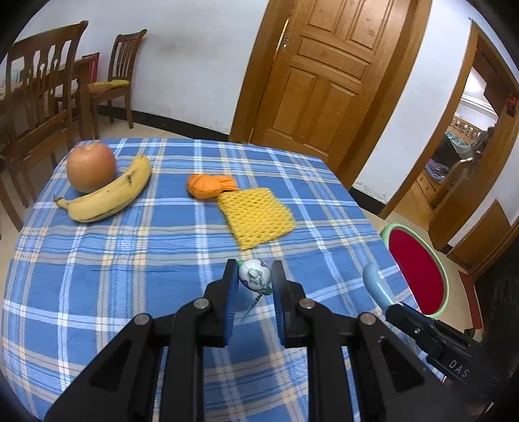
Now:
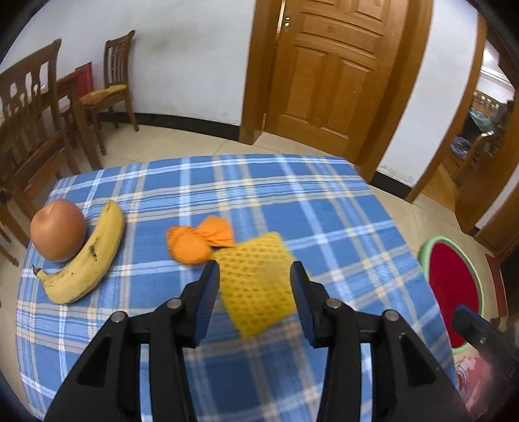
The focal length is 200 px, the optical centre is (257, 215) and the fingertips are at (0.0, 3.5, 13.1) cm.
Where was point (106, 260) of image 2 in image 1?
[137, 189]
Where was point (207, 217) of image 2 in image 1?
[216, 174]
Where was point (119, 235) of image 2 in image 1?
[147, 177]
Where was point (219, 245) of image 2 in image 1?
[226, 189]
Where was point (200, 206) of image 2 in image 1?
[210, 170]
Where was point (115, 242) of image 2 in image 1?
[145, 180]
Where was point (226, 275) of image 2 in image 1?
[230, 205]
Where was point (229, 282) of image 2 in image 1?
[233, 210]
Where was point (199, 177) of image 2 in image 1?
[208, 153]
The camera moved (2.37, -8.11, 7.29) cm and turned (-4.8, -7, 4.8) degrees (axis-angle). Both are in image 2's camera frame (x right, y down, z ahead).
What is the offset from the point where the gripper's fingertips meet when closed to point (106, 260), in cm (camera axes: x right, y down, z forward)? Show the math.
In image 1: (137, 189)
Lens distortion: too large to triangulate
Estimated depth ≈ 14.5 cm
Right of the camera ≈ -14.3 cm
Down from the camera ≈ 4.3 cm
Offset = (right, down, depth) − fingertips = (-14.3, 4.3, 14.5) − (0.0, 3.5, 13.1) = (-14.3, 0.8, 1.4) cm
Between the fingers? no
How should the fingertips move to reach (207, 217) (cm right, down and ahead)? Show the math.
In image 1: (216, 174)
Lens distortion: small
Corrected for the turn = (216, 174) rotated by (4.8, 7, -4.8) degrees = (236, 160)
Parallax in y = 160 − 217 = -57 px
Pixels from centre = 160 − 215 = -55 px
Depth = (focal length × move down − pixels from centre × move ahead) / parallax = (200 × (-8.11) − (-55) × 7.29) / (-57) = (-1622 − (-400.95)) / (-57) = -1221.05 / (-57) = 21.4 cm
Right of the camera = (x − centre x) × depth / focal length = (207 − 257) × 21.4 / 200 = -5.3 cm
Down from the camera = (y − centre y) × depth / focal length = (217 − 215) × 21.4 / 200 = 0.2 cm
Offset = (right, down, depth) − fingertips = (-5.3, 0.2, 21.4) − (0.0, 3.5, 13.1) = (-5.3, -3.3, 8.3) cm
Between the fingers? no
